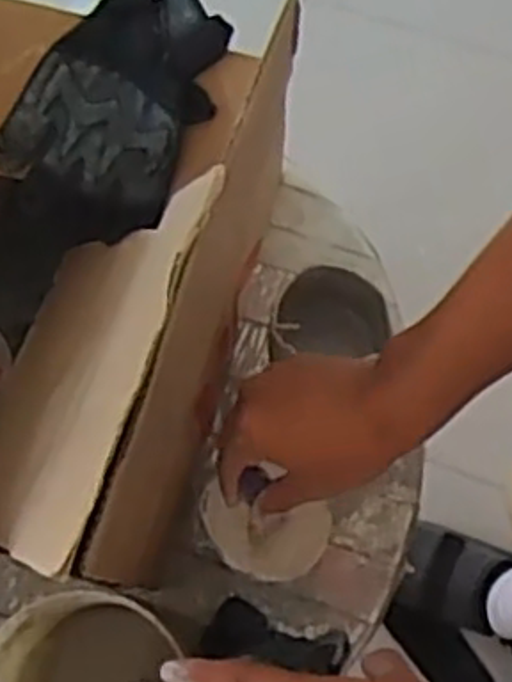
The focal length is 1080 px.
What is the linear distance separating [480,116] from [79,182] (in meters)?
0.948

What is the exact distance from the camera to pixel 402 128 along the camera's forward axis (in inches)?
61.71

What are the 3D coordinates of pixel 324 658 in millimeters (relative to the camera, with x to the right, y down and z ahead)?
(49, 232, 786)

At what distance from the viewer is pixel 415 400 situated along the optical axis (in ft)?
1.933

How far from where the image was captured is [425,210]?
1.593m

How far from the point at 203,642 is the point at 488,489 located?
0.755 meters

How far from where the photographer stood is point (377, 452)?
2.027ft

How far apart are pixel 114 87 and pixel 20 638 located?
368mm

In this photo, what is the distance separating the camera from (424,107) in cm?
156.7

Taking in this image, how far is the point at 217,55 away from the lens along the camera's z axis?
2.362 feet

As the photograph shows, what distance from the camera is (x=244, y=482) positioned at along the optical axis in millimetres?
655

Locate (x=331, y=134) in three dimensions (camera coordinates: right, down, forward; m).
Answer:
(0.106, -0.295, 1.553)

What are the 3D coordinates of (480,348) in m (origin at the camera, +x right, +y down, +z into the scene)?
(0.113, 0.004, 0.550)

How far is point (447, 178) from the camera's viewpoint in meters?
1.578

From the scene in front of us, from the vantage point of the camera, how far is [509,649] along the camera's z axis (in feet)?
4.499
